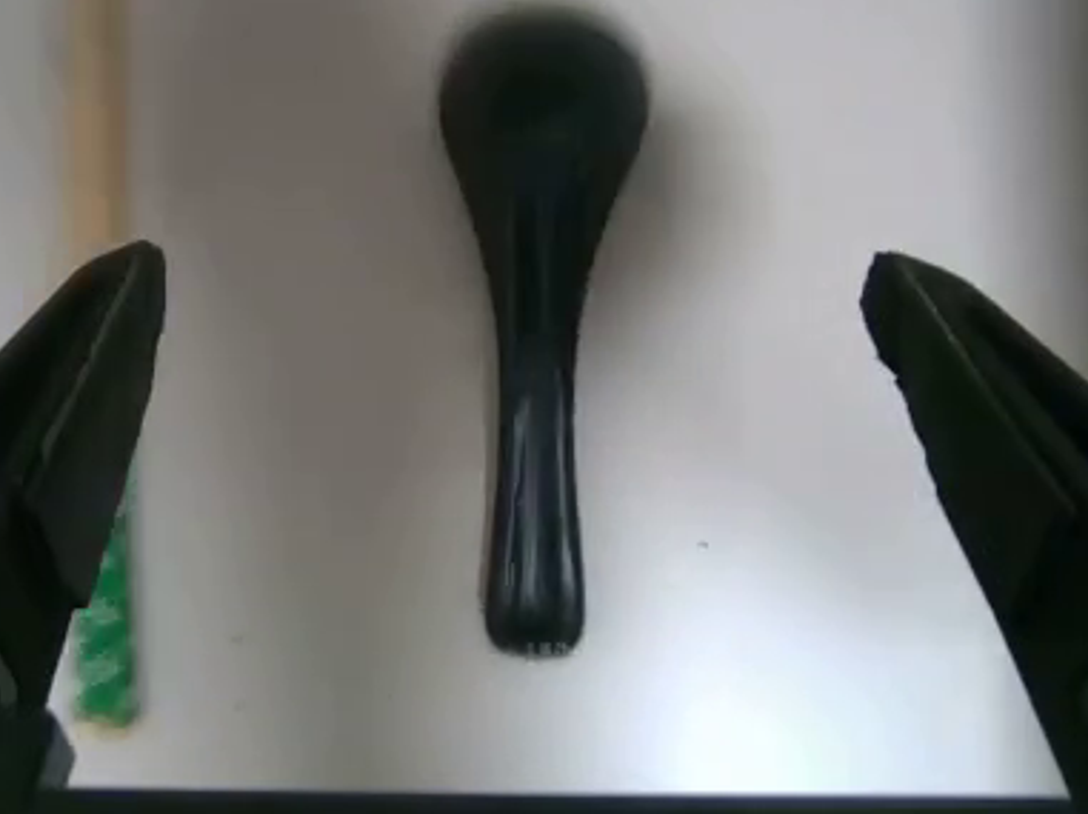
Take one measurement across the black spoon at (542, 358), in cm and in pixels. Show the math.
Physical size: about 15.0 cm
Edges: (542, 9), (542, 655)
Size in pixels = 655 - 9 = 646 px
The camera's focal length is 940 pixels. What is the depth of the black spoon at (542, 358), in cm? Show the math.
Distance = focal length * physical size / size in pixels = 940 * 15.0 / 646 = 21.8 cm
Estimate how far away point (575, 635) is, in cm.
21.1
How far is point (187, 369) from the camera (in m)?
0.221
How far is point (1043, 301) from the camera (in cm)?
22.3
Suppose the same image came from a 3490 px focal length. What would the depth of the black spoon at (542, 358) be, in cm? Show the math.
Distance = focal length * physical size / size in pixels = 3490 * 15.0 / 646 = 81.0 cm
